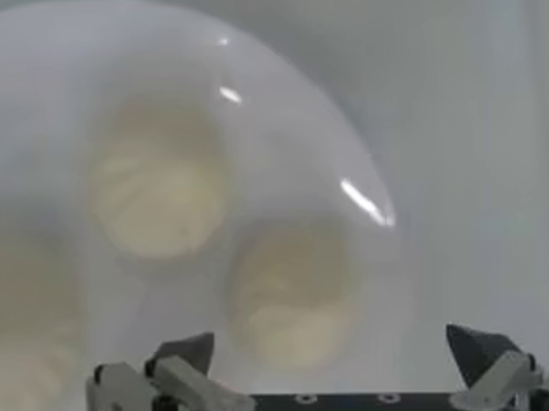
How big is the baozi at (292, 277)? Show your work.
Physical size ≈ 8.8 cm
Endpoints: (292, 222), (292, 370)
Size in pixels = 370 - 222 = 148 px
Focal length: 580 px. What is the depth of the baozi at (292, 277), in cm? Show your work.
Depth = focal length · physical size / size in pixels = 580 · 8.8 / 148 = 34.5 cm
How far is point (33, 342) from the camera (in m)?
0.265
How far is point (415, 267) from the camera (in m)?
0.427
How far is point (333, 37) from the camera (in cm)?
41.2
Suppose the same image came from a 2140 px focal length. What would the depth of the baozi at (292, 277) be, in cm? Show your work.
Depth = focal length · physical size / size in pixels = 2140 · 8.8 / 148 = 127.2 cm
